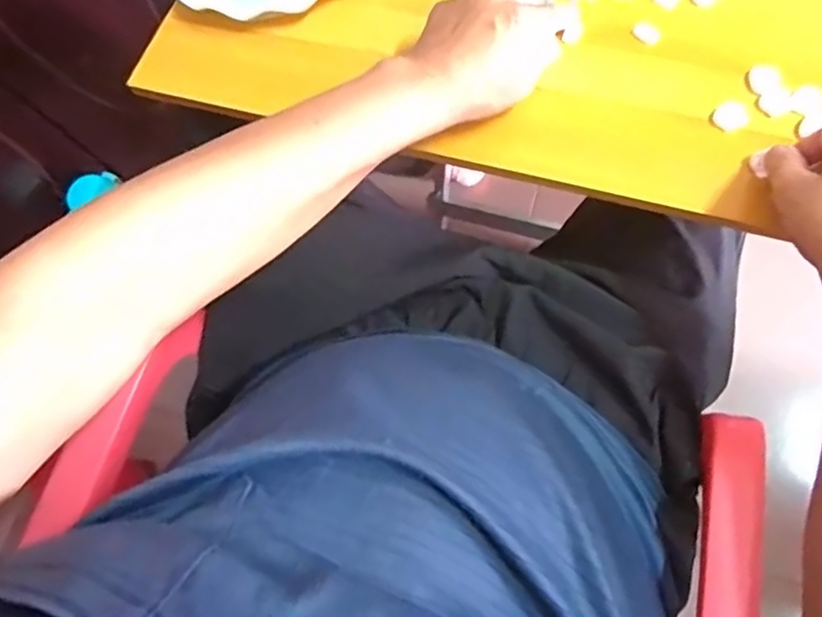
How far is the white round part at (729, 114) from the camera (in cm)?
47.3
